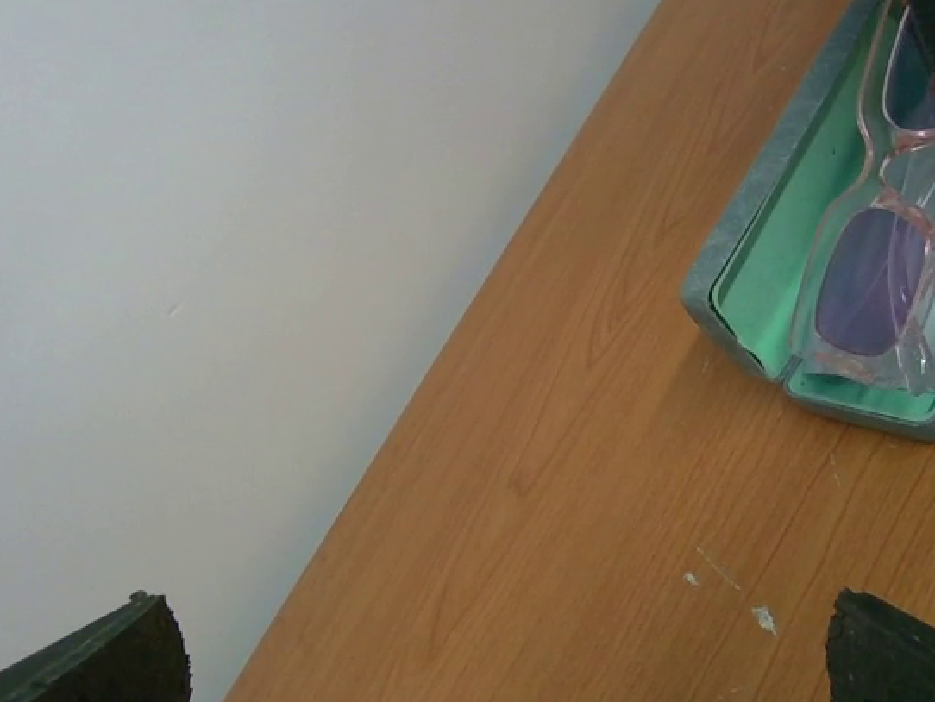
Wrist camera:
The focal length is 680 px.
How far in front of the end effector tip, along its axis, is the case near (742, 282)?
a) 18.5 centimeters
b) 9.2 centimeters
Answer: a
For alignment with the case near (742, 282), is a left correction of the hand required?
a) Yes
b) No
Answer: b
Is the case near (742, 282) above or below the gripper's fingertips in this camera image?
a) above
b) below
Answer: a
